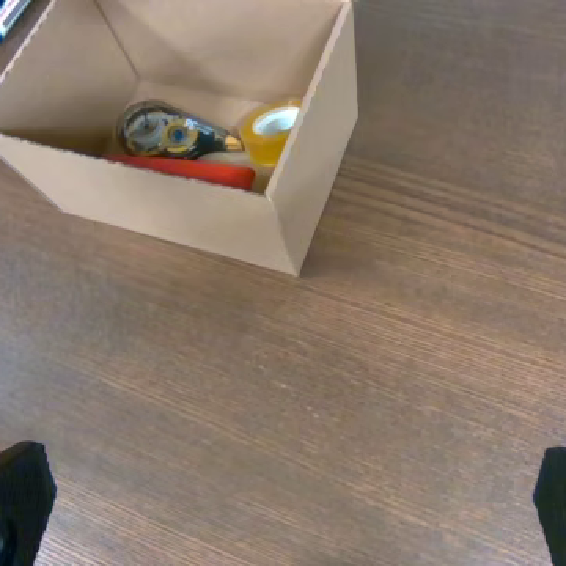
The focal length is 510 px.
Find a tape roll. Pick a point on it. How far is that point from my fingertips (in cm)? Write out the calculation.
Where the fingertips would meet: at (294, 468), depth ≈ 9.5 cm
Tape roll: at (266, 124), depth ≈ 36.3 cm
Ahead = object depth - fingertip depth = 36.3 - 9.5 = 26.8 cm
Right of the fingertips ≈ -2.1 cm
Down from the fingertips ≈ -14.6 cm
Straight-line distance = sqrt(ahead^2 + right^2 + down^2) = sqrt(26.8^2 + (-2.1)^2 + (-14.6)^2) = 30.6 cm
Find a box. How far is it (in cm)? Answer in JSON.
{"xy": [217, 55], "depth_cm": 36.3}
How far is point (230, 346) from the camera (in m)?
0.328
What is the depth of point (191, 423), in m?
0.313
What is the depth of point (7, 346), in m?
0.351
